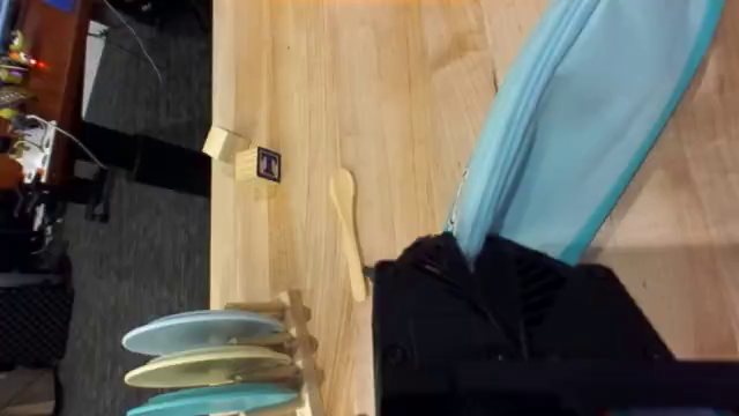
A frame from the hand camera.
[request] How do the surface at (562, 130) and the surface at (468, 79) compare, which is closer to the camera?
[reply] surface at (562, 130)
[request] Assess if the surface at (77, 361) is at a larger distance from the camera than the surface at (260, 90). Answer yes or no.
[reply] yes
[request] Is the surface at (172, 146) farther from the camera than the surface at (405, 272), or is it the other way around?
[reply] surface at (172, 146)
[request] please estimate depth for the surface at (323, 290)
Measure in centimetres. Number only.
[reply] 35.0
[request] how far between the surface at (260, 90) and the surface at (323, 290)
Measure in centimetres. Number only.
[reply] 22.4
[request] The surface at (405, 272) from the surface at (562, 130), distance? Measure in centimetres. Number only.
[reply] 11.0
